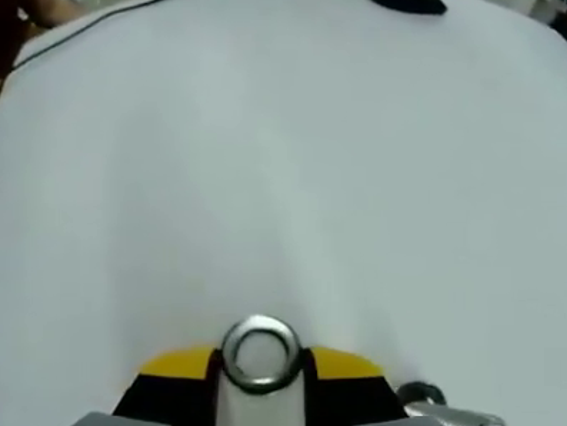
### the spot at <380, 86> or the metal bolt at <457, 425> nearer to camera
metal bolt at <457, 425>

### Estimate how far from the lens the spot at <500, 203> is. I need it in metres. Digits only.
0.168

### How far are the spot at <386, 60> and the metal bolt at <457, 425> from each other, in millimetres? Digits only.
248

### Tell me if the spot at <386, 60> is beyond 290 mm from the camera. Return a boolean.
false

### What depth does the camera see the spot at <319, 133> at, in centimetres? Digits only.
17.7

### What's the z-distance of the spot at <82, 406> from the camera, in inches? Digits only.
3.9

